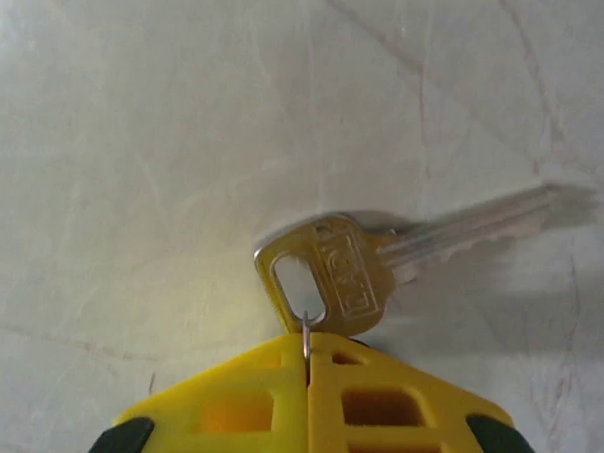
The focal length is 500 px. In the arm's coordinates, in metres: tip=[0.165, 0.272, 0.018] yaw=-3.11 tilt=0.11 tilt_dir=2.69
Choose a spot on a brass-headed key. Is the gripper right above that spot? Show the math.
Brass-headed key: at (336, 275)
Going straight down, the gripper lands at: (302, 330)
Gap right in the image: about 0.006 m
Gap up in the image: about 0.016 m
Image right, in the arm's axes = (cos(yaw), sin(yaw)) = (cos(-3.11), sin(-3.11)) = (-1.000, -0.032)
Image up, in the arm's axes = (-sin(yaw), cos(yaw)) = (0.032, -1.000)
Move = gap right * image right + gap up * image up = 0.006 * (-1.000, -0.032) + 0.016 * (0.032, -1.000) = (-0.005, -0.016) m
New position = tip + move = (0.165, 0.272) + (-0.005, -0.016) = (0.160, 0.256) m
Distance to move = sqrt((-0.005)^2 + (-0.016)^2) = 0.017 m
Lined up (within 0.02 m)? 0.017 < 0.02, so yes
